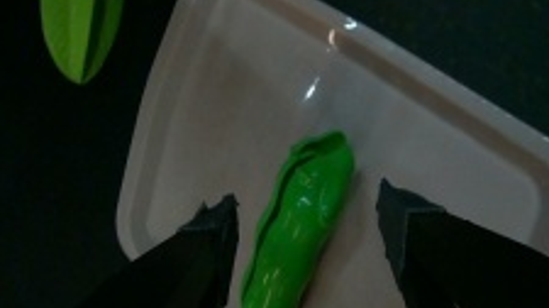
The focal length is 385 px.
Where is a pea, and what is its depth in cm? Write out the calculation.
Location: (301, 243)
Edge pixels: (260, 223), (322, 251)
Apparent size = √((322 - 260)² + (251 - 223)²) = 68 px
Physical size ≈ 3.2 cm
Depth = focal length · physical size / apparent size = 385 · 3.2 / 68 = 18.1 cm
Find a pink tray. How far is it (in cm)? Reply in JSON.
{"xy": [209, 47], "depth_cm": 23.4}
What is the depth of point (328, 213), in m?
0.176
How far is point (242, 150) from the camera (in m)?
0.220
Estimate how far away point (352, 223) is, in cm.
19.0
